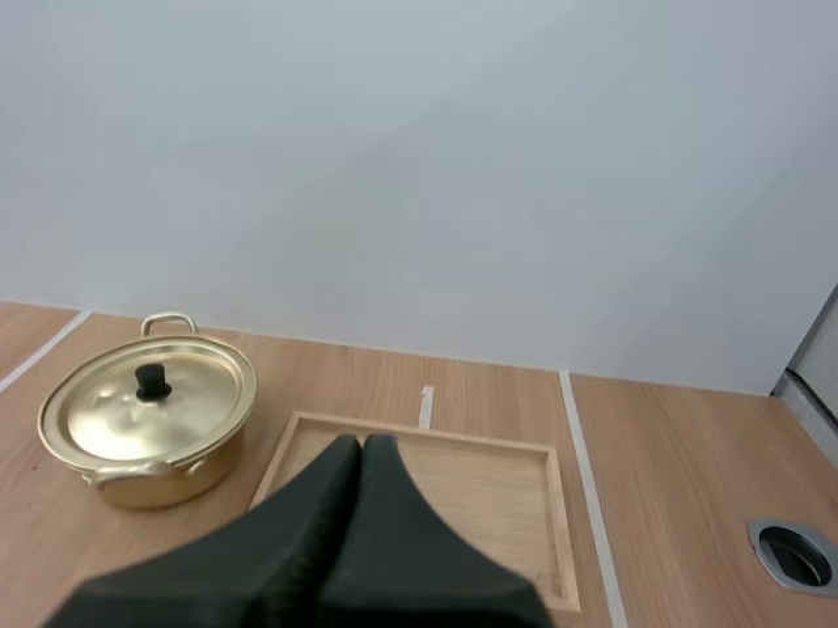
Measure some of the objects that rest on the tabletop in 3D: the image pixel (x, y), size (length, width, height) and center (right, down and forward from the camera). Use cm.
1. gold pot with lid: [157, 419], [32.0, 16.2, 9.9], [-27.0, 5.9, 48.9] cm

